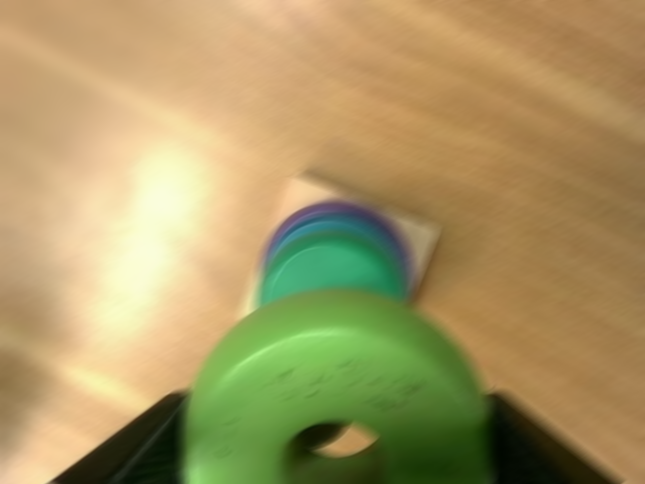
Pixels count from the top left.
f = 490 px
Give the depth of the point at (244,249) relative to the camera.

Roughly 0.284m.

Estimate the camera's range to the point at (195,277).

Roughly 0.288m.

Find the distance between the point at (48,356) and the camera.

Roughly 0.299m.

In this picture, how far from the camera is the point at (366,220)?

Roughly 0.222m.

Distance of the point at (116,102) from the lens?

Roughly 0.277m.

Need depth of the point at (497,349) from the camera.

Roughly 0.282m.

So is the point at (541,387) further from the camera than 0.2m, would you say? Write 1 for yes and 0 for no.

1

